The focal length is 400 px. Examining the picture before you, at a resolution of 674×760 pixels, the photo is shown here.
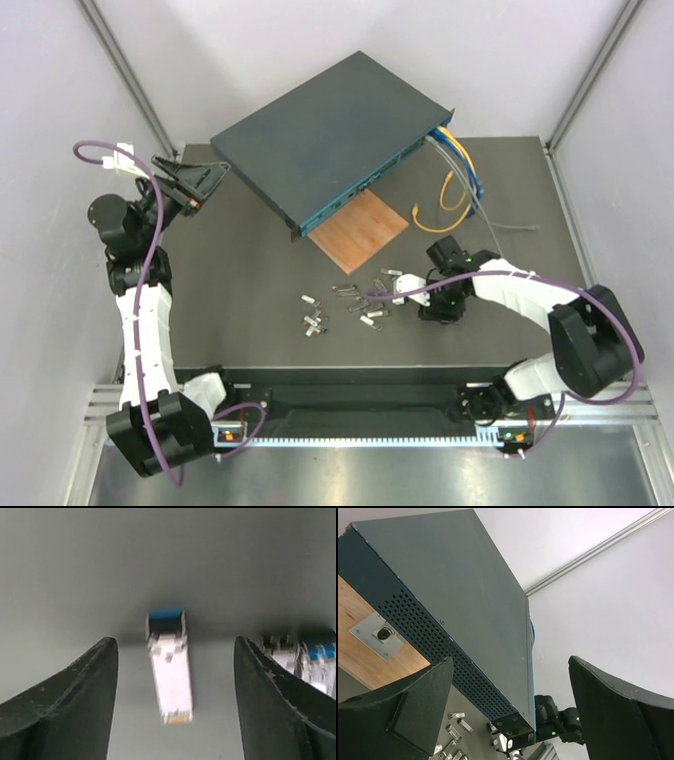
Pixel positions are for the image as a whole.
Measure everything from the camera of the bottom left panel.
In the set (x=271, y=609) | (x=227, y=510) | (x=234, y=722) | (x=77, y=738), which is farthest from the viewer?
(x=234, y=722)

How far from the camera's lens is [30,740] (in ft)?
0.217

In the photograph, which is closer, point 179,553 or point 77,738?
point 77,738

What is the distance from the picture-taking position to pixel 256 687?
105mm

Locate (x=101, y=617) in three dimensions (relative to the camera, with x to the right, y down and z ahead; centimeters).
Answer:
(-2.5, -0.6, 14.9)

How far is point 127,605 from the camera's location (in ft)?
0.479

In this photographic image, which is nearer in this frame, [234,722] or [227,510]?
[227,510]

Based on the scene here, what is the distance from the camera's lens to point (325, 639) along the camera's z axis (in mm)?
150

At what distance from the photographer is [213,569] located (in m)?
0.135

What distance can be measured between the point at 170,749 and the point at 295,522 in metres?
0.127

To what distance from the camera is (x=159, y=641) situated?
0.148 meters

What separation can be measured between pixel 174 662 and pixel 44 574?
5.8 cm

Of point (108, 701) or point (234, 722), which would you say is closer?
point (108, 701)

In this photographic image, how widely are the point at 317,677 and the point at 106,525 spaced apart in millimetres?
98

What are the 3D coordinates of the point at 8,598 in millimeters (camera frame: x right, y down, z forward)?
(-57, -13, 145)

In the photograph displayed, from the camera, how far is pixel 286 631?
15.3 cm

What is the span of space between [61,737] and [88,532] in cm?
7.0

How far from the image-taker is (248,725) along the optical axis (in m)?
0.118

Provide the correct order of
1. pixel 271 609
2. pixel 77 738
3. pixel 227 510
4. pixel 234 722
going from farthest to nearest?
pixel 234 722 → pixel 271 609 → pixel 227 510 → pixel 77 738

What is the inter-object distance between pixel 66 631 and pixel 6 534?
0.042 meters

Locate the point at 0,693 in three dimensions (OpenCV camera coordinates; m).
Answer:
(-0.072, 0.025, 0.178)

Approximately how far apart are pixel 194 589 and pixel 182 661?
3.0 centimetres

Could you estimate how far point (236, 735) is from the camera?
0.196m
